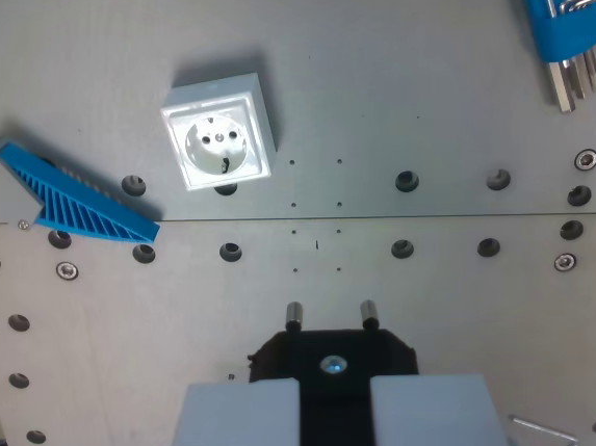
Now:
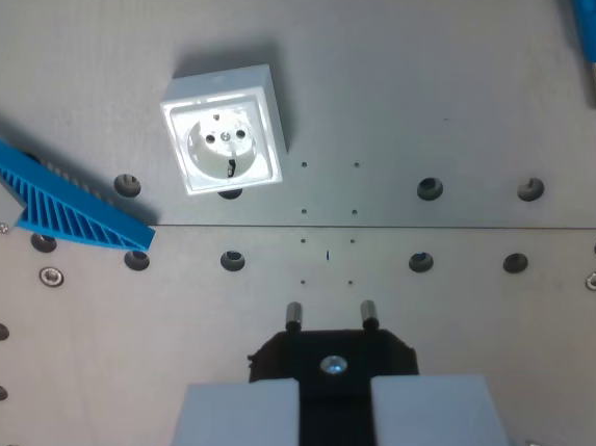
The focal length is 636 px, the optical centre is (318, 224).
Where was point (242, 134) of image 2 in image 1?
[234, 135]
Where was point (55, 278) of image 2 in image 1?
[71, 272]
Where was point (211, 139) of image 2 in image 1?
[207, 140]
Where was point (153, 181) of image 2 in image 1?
[157, 181]
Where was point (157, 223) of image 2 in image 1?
[161, 218]
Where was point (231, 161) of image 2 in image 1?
[225, 159]
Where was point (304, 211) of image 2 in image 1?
[293, 205]
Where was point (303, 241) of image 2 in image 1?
[294, 232]
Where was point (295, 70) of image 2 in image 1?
[281, 77]
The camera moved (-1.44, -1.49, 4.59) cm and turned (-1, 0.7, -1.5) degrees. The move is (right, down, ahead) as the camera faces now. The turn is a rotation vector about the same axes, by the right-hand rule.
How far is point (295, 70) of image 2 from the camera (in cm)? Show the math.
Same point in image 1: (281, 77)
Lens distortion: small
Without the rotation = (281, 77) rotated by (1, -0.7, 1.5) degrees = (277, 64)
Shift in x = 277 − 295 = -18 px
Pixels from centre = 277 − 318 = -41 px
Depth = (focal length × move right − pixels from centre × move ahead) ÷ shift = (636 × (-1.44) − (-41) × 4.59) ÷ (-18) = (-915.84 − (-188.19)) ÷ (-18) = -727.65 ÷ (-18) = 40.4 cm
